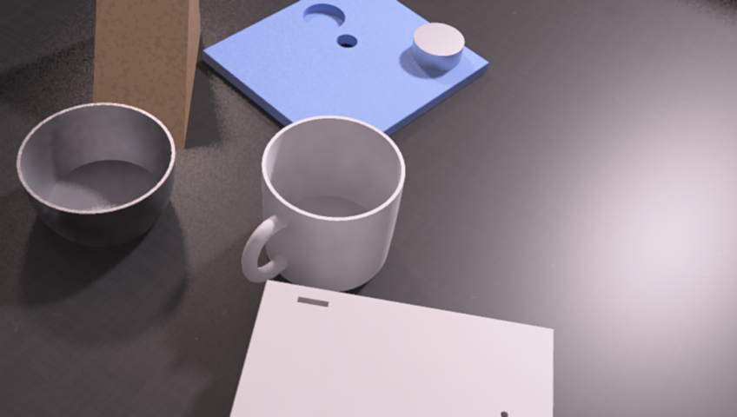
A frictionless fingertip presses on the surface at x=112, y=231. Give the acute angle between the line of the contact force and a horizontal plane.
10 degrees
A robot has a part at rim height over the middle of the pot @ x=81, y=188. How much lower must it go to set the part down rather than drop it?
5 cm
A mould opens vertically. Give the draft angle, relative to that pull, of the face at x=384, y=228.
1 degree
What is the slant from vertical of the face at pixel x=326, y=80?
90 degrees
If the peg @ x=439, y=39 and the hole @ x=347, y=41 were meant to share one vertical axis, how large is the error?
8 cm
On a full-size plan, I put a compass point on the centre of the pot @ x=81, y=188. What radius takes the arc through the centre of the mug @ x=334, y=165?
16 cm
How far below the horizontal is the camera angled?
49 degrees
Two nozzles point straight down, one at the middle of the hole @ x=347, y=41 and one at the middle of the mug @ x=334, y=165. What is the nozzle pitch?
22 cm
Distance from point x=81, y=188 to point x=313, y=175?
17 cm
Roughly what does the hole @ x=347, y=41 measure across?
2 cm
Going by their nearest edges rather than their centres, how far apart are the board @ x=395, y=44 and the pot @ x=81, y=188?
10 cm
